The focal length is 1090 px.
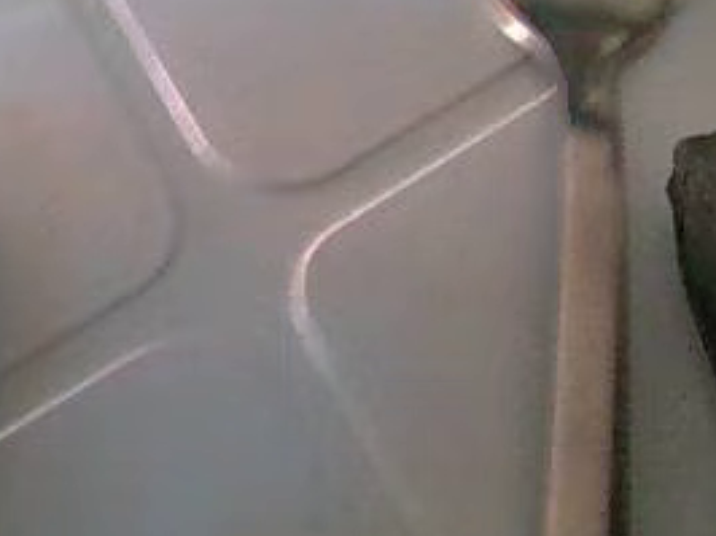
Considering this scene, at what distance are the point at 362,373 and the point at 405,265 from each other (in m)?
0.011

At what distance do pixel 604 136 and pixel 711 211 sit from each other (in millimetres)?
14

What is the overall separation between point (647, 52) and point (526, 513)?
1.98 inches

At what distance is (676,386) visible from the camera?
0.096 meters

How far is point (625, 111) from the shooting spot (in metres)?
0.110

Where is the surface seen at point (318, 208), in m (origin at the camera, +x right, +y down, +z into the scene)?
(-0.004, -0.006, 0.102)

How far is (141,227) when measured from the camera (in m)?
0.099

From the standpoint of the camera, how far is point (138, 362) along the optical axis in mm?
92

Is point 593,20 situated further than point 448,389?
Yes

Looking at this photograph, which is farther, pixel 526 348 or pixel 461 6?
pixel 461 6

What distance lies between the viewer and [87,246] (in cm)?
9.7

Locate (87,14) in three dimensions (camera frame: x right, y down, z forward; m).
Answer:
(-0.029, -0.027, 0.112)

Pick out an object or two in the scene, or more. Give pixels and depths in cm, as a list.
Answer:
- fork [588, 17]: 11.5 cm

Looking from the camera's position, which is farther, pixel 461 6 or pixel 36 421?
pixel 461 6

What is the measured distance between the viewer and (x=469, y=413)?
9.2 cm

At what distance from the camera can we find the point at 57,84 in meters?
0.107

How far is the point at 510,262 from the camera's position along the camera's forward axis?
0.328 feet
